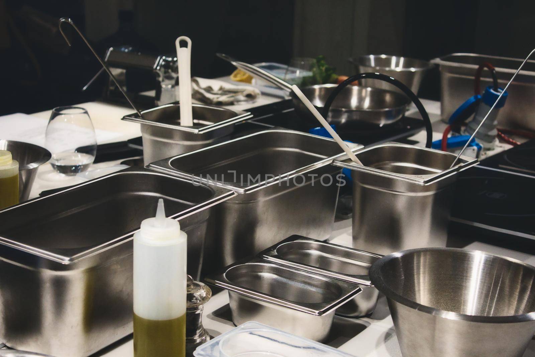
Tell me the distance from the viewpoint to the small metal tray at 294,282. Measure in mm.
That's 1307 mm.
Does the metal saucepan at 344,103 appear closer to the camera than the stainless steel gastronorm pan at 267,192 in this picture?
No.
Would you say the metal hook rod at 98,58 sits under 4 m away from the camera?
Yes.
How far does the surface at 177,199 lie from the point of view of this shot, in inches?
That's 54 in.
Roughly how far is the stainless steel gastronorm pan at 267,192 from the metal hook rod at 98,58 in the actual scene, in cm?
approx 40 cm
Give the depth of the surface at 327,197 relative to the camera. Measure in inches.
About 59 in.
